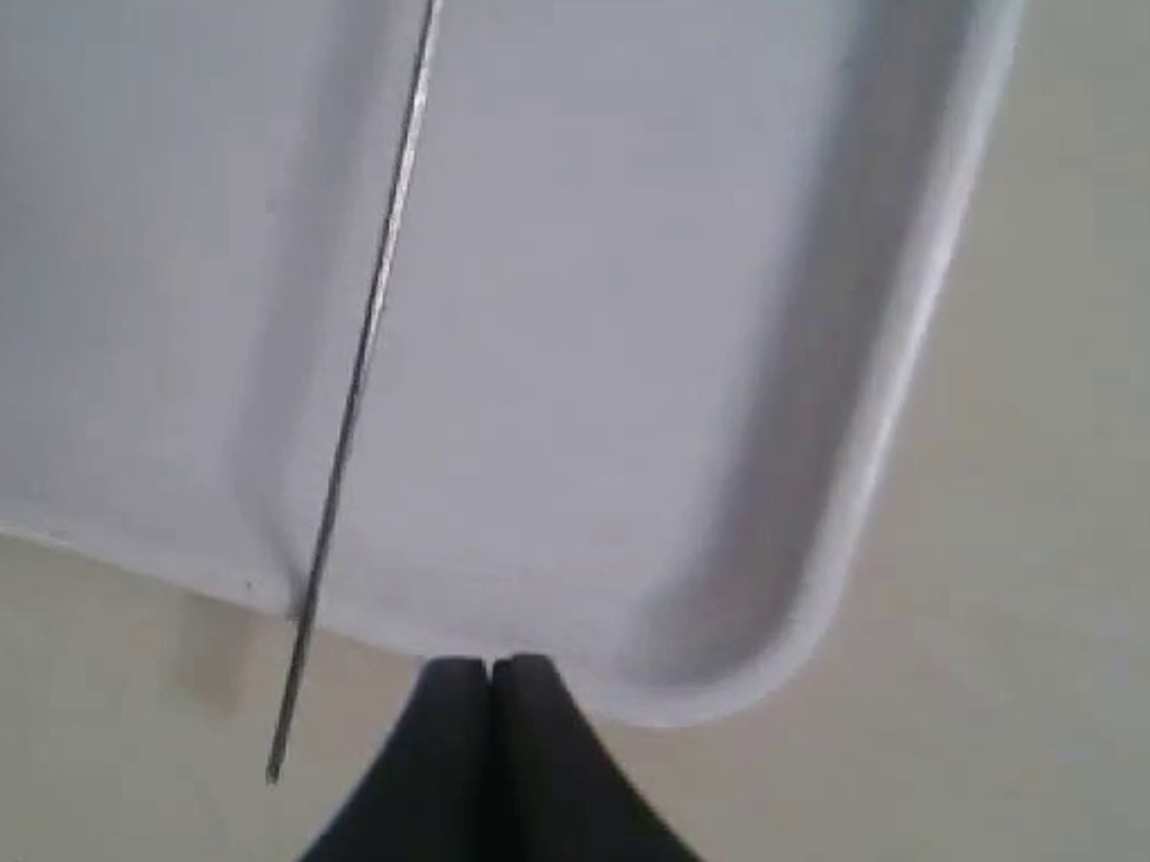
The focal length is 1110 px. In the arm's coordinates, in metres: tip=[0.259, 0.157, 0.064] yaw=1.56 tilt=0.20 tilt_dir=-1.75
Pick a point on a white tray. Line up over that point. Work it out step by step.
White tray: at (703, 142)
Where the gripper would land: (566, 501)
Gap right in the picture ≈ 0.017 m
Gap up in the picture ≈ 0.059 m
Picture right, in the arm's axes = (cos(yaw), sin(yaw)) = (cos(1.56), sin(1.56)) = (0.011, 1.000)
Picture up, in the arm's axes = (-sin(yaw), cos(yaw)) = (-1.000, 0.011)
Move = gap right × picture right + gap up × picture up = 0.017 × (0.011, 1.000) + 0.059 × (-1.000, 0.011) = (-0.059, 0.018) m
Target = tip + move = (0.259, 0.157) + (-0.059, 0.018) = (0.200, 0.175) m
Length of the move = √((-0.059)² + 0.018²) = 0.062 m
Already lined up (within 0.02 m)? 0.062 ≥ 0.02, so no
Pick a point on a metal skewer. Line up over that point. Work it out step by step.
Metal skewer: at (424, 46)
Where the gripper would land: (566, 501)
Gap right in the picture ≈ -0.027 m
Gap up in the picture ≈ 0.073 m
Picture right, in the arm's axes = (cos(yaw), sin(yaw)) = (cos(1.56), sin(1.56)) = (0.011, 1.000)
Picture up, in the arm's axes = (-sin(yaw), cos(yaw)) = (-1.000, 0.011)
Move = gap right × picture right + gap up × picture up = -0.027 × (0.011, 1.000) + 0.073 × (-1.000, 0.011) = (-0.073, -0.026) m
Target = tip + move = (0.259, 0.157) + (-0.073, -0.026) = (0.186, 0.131) m
Length of the move = √((-0.073)² + (-0.026)²) = 0.077 m
Already lined up (within 0.02 m)? 0.077 ≥ 0.02, so no
